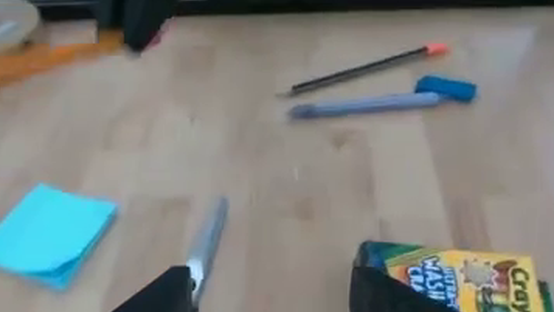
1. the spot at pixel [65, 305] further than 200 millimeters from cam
yes
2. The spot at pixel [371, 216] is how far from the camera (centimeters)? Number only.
36.9
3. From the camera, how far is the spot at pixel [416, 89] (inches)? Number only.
18.7
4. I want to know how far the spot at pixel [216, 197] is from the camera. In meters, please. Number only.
0.385
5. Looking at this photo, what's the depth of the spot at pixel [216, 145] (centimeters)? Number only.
42.9
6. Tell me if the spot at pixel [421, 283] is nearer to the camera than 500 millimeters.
yes
